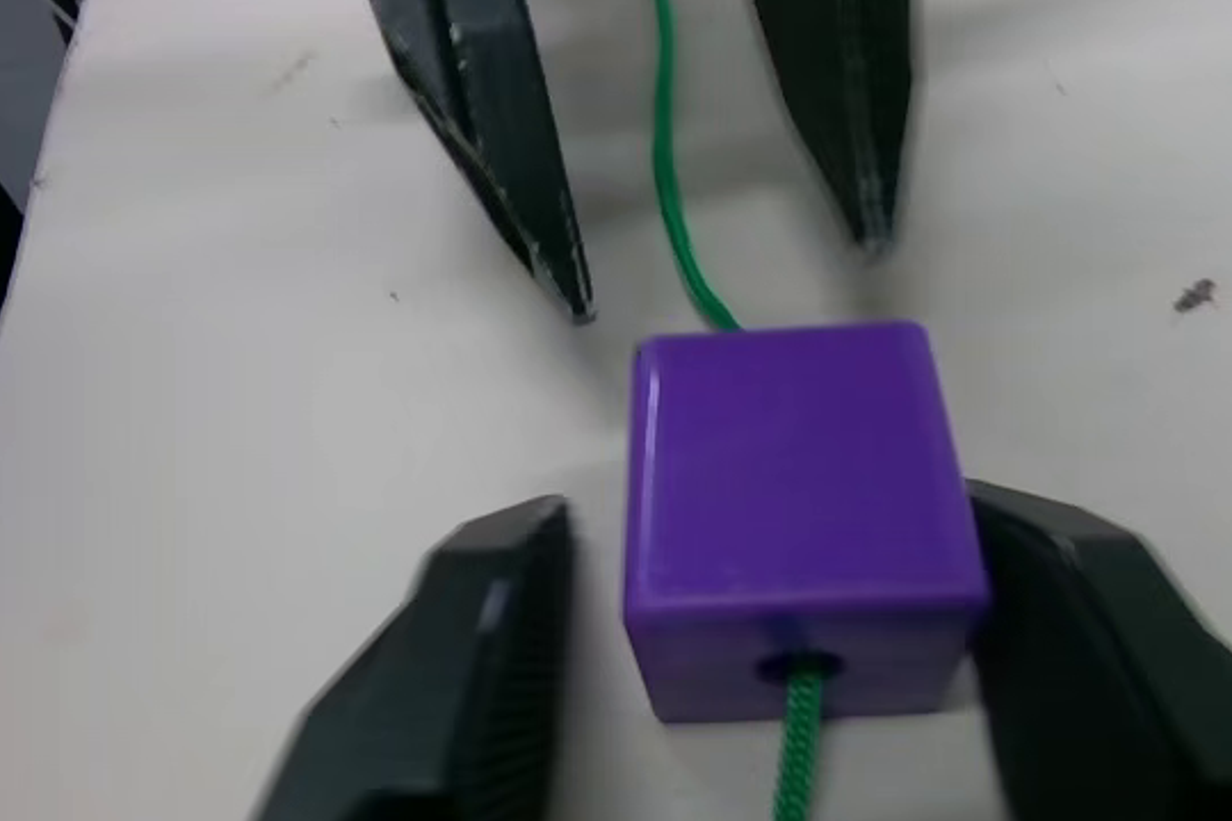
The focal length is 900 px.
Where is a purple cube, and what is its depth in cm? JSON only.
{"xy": [797, 496], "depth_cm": 8.4}
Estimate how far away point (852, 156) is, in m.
0.105
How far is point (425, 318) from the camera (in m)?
0.129
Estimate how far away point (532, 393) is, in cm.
11.9
